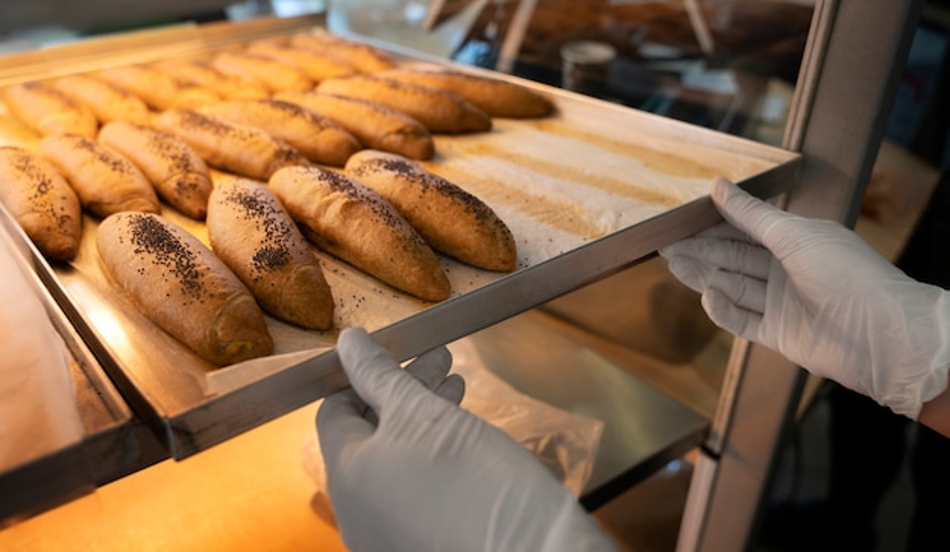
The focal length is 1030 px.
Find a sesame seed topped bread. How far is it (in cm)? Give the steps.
Pixel: (360, 229)
Endpoints: (276, 172), (449, 291)
Apparent size = sqrt((449 - 276)**2 + (291 - 172)**2) = 210 px
True size ~ 15.0 cm
Depth = focal length * true size / apparent size = 1030 * 15.0 / 210 = 73.6 cm
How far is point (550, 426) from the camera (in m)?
1.033
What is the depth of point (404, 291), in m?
0.707
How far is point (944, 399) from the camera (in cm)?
76.3
